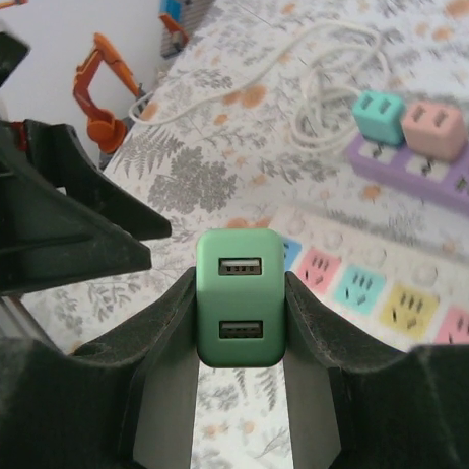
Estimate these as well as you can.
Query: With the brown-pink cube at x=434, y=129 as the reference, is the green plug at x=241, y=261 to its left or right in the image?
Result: Left.
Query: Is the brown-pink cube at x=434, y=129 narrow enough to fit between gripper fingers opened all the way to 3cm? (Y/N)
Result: N.
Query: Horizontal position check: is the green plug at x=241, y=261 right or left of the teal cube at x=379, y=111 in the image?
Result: Left.
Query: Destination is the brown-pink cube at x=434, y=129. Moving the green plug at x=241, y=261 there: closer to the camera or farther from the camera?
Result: Farther.
